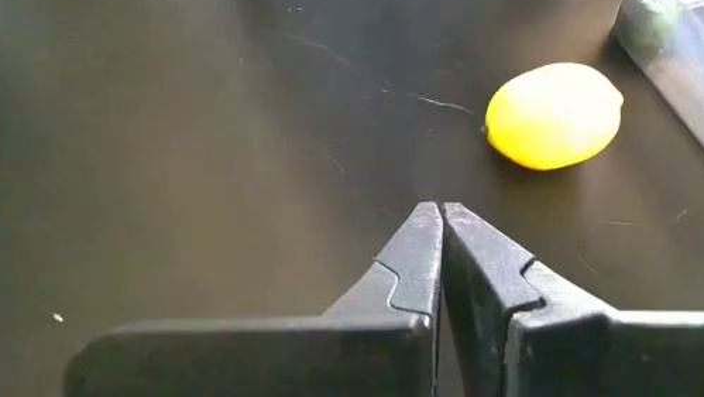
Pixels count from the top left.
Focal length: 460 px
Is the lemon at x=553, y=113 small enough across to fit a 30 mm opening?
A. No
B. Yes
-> A
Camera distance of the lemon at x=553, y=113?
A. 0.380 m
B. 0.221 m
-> B
